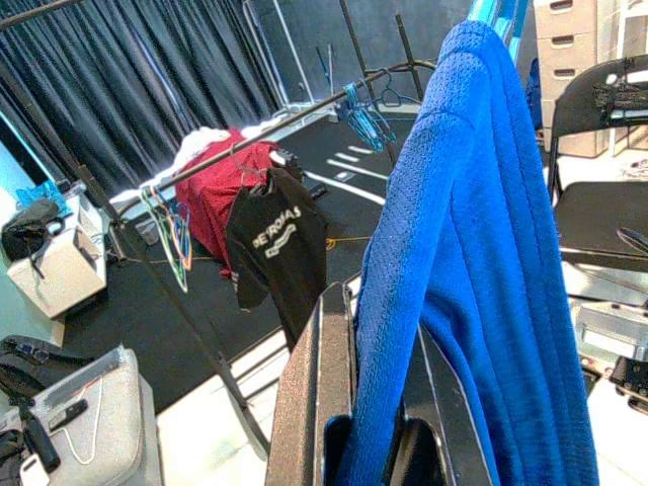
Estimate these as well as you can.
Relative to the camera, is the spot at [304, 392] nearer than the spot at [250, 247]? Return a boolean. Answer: True
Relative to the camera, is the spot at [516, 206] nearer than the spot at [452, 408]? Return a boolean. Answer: False
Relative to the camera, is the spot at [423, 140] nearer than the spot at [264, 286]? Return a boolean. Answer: True
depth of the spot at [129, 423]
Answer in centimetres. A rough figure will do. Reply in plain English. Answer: It's about 104 centimeters away.
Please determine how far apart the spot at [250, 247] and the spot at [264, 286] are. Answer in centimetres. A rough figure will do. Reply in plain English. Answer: 12 centimeters or so.
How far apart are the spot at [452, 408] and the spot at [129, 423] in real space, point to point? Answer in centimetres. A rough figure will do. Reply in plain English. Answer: Looks like 118 centimeters.
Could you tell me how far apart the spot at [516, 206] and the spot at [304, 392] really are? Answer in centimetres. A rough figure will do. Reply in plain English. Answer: I get 7 centimeters.
